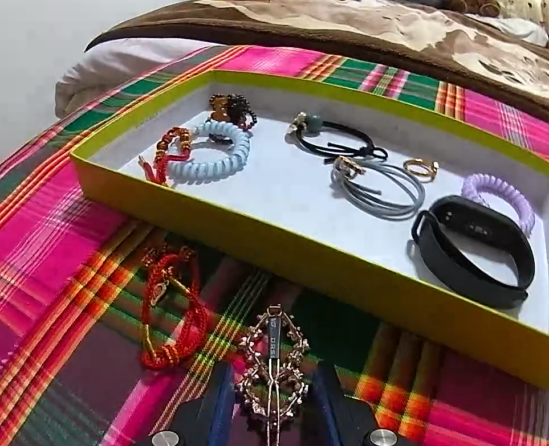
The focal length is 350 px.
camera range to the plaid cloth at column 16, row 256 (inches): 7
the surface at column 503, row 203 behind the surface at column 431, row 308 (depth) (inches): 3
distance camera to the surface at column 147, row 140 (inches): 10
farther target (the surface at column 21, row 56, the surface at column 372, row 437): surface at column 21, row 56
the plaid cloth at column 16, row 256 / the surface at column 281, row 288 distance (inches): 6
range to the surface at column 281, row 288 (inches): 6
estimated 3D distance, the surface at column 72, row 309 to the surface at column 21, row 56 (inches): 57
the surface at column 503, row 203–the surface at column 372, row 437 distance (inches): 7
